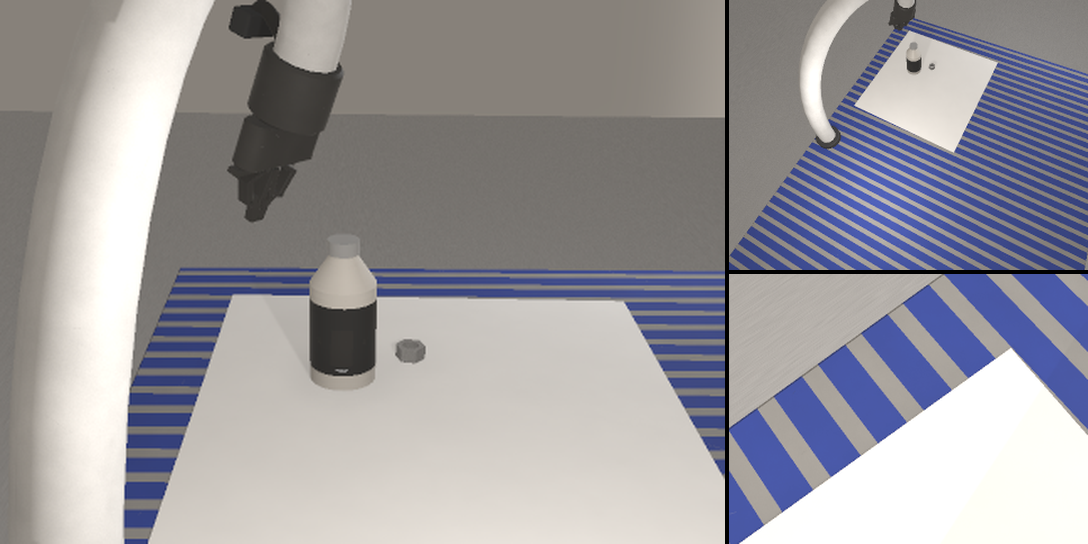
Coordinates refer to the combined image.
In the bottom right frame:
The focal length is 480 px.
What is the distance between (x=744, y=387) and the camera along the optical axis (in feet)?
3.567

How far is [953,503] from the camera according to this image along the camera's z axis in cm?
30.6

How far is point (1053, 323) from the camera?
0.336 m

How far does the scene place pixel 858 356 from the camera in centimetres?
32.7

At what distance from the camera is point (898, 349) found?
32.9cm

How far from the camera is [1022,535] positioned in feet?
0.996

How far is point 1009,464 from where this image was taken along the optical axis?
0.313 metres
